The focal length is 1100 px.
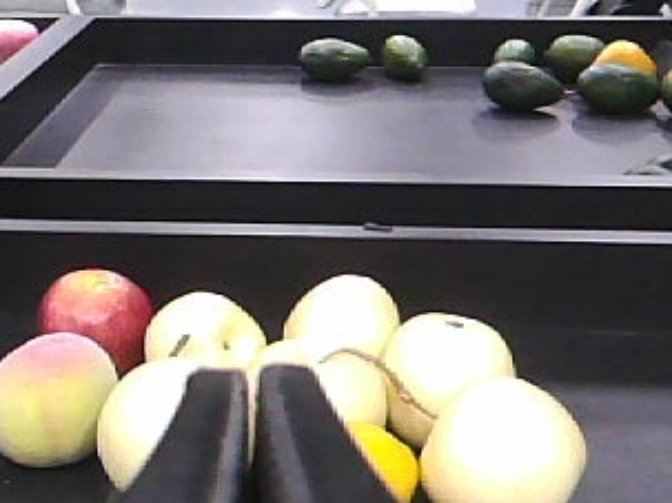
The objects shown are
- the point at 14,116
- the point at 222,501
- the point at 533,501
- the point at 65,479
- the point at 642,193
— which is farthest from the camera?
the point at 14,116

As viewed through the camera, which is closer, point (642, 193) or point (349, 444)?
point (349, 444)

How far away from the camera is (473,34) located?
152.9cm

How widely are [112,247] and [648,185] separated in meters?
0.419

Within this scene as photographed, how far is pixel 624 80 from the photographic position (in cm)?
130.9

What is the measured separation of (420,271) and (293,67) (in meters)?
0.802

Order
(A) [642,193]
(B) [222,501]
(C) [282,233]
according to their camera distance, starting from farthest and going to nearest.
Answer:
(A) [642,193] > (C) [282,233] > (B) [222,501]

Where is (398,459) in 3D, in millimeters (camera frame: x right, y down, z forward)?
(30, 104, 563)

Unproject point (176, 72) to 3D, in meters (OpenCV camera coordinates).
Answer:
(-0.222, -0.249, 1.498)

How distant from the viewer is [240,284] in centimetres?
79.5

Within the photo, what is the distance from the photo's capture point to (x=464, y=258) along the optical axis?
2.584 ft

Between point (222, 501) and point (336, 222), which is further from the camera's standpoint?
point (336, 222)

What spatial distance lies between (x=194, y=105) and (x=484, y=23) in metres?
0.451

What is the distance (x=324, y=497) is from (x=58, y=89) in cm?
128.5

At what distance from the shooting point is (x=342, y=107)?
1344 mm

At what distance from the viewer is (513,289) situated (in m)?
0.797

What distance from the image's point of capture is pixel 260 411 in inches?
4.19

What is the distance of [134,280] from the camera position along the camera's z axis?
0.795 m

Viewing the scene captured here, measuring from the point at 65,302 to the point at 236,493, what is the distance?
61.9cm

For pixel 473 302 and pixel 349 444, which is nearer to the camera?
pixel 349 444

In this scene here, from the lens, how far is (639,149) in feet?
3.947

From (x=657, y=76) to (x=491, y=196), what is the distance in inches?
26.10

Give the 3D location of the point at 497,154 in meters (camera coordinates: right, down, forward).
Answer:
(0.170, -0.104, 1.175)
